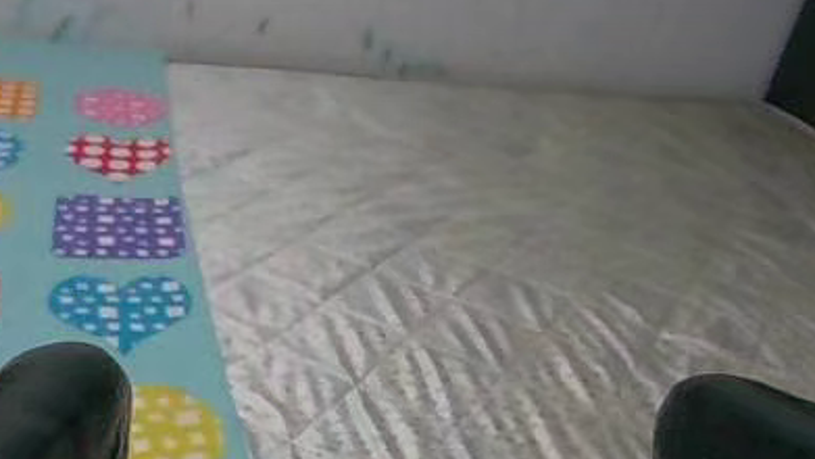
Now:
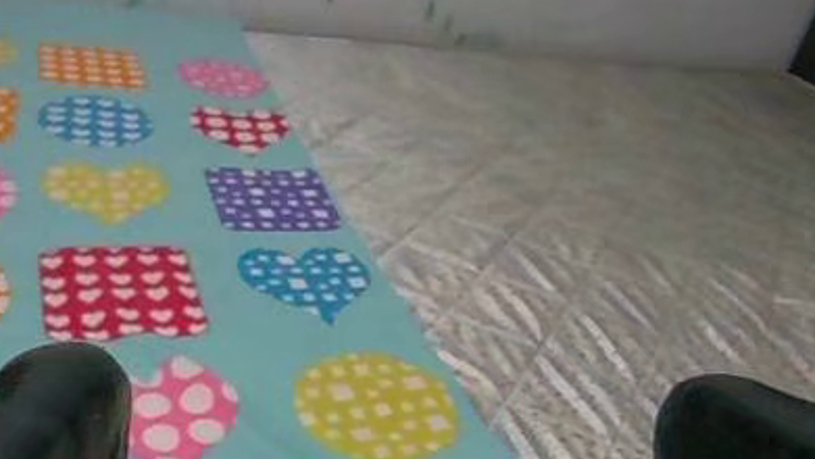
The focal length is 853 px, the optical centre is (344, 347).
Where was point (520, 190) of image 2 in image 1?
[404, 220]
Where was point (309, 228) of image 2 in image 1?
[147, 256]
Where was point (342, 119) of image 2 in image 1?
[237, 148]
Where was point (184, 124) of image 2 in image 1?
[58, 152]
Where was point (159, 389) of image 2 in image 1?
out of view
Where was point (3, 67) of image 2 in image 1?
out of view
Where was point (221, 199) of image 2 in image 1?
[63, 226]
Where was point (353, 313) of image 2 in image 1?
[155, 344]
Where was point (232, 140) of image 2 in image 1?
[103, 168]
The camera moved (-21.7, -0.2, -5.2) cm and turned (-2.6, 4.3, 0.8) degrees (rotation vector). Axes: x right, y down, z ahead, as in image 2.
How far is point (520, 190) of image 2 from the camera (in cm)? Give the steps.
Match in image 1: (404, 220)
Lens distortion: small
With the camera's turn undone = (404, 220) rotated by (2.6, -4.3, -0.8) degrees = (338, 180)
Disparity in x = 338 - 520 = -182 px
Pixels from centre = 338 - 344 = -6 px
Depth = (focal length * move right - pixels from centre * move ahead) / disparity = (853 * (-21.7) - (-6) * (-5.2)) / (-182) = (-18510.1 - 31.2) / (-182) = -18541.3 / (-182) = 101.9 cm
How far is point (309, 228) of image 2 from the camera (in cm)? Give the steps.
Match in image 1: (147, 256)
Lens distortion: small
With the camera's turn undone = (147, 256) rotated by (2.6, -4.3, -0.8) degrees = (75, 218)
Disparity in x = 75 - 309 = -234 px
Pixels from centre = 75 - 344 = -269 px
Depth = (focal length * move right - pixels from centre * move ahead) / disparity = (853 * (-21.7) - (-269) * (-5.2)) / (-234) = (-18510.1 - 1398.8) / (-234) = -19908.9 / (-234) = 85.1 cm
